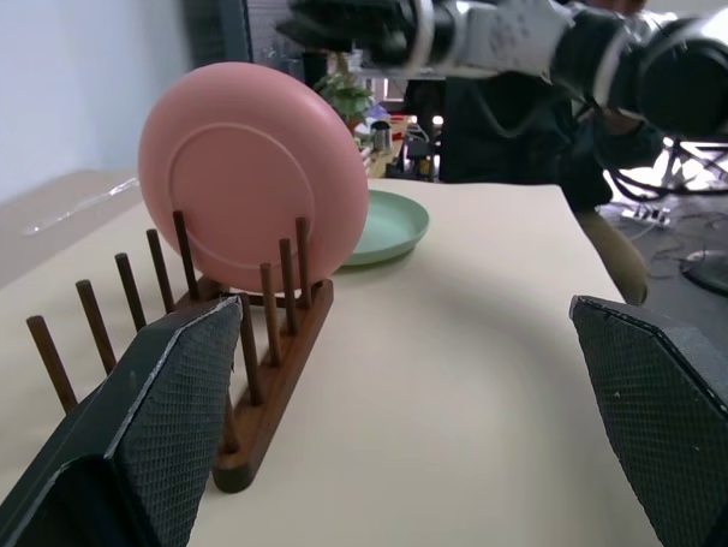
(1) Please report the distance between the lens and the surface at (388, 239). In centimeters, please. Digits only.
Solution: 53.5
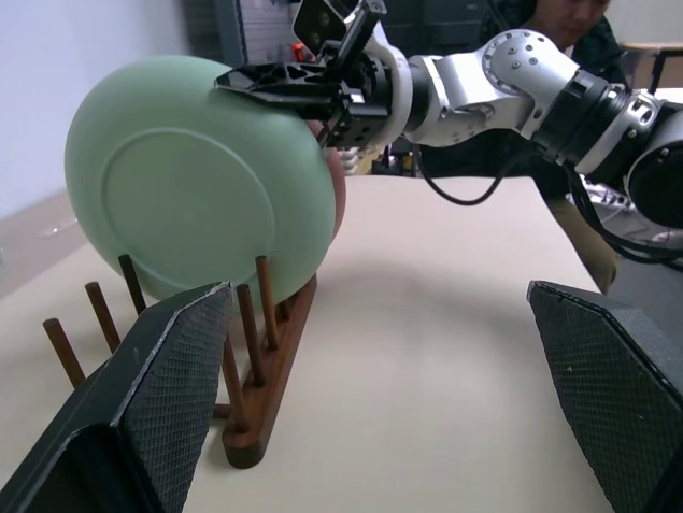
(2) Please report the distance between the lens and the surface at (260, 146). In centimeters, please. Digits only.
Solution: 25.6
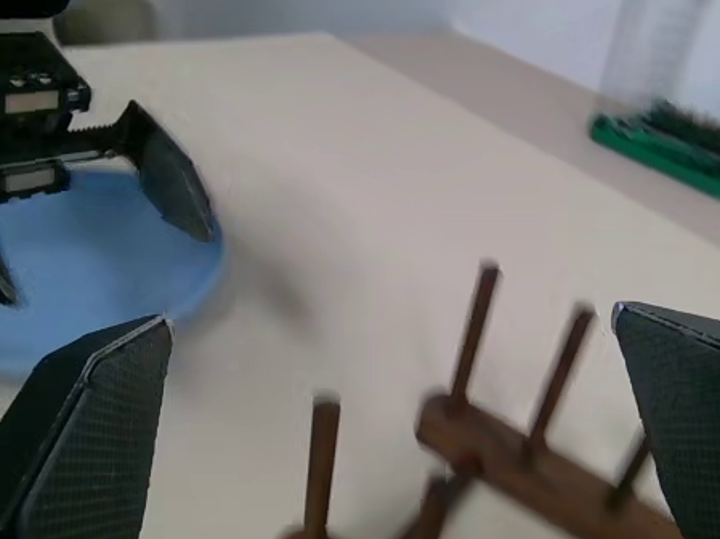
(3) Please report the distance between the lens and the surface at (190, 329). In centimeters, please. Digits only.
Solution: 32.1
